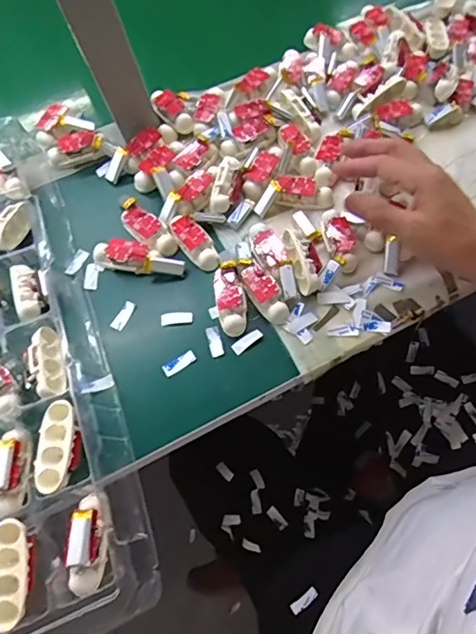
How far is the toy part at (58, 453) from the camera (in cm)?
36.0
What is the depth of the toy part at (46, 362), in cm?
39.0
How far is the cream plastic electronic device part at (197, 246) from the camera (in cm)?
44.7
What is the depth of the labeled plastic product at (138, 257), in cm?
43.4
